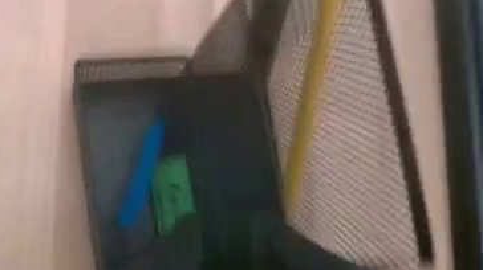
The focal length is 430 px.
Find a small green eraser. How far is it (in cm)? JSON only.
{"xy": [173, 180], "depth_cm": 20.8}
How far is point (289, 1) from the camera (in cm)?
14.3
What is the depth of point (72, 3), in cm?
22.4
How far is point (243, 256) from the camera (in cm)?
19.2
